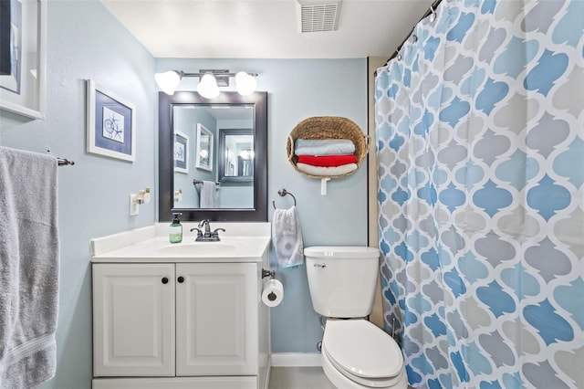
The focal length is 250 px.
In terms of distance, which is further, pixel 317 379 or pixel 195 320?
pixel 317 379

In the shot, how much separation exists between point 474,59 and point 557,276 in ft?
2.40

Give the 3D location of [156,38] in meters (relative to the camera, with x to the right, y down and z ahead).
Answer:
(-0.83, -0.95, 1.55)

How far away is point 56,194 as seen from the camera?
85cm

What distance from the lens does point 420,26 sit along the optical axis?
3.94 ft

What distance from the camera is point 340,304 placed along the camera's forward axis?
1562 mm

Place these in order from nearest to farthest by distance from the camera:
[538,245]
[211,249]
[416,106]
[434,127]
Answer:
[538,245], [434,127], [416,106], [211,249]

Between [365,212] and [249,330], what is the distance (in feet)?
3.47

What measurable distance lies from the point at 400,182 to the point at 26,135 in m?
1.70

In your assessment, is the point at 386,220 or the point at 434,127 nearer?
the point at 434,127

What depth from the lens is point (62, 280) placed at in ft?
3.32

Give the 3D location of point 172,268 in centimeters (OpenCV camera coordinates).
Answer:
(-54, 33, 115)

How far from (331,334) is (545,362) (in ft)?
2.81

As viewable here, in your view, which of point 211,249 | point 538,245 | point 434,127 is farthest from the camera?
point 211,249

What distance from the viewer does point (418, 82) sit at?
1267 millimetres

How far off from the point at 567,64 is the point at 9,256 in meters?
1.54

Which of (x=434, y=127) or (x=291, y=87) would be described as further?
(x=291, y=87)

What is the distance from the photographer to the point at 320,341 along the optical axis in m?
1.75

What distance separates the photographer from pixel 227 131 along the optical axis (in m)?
1.76

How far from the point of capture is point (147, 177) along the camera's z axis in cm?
166

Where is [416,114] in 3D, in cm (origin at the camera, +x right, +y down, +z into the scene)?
(64, -41, 130)

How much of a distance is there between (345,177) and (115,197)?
1380 mm

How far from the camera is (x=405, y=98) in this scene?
1454 mm
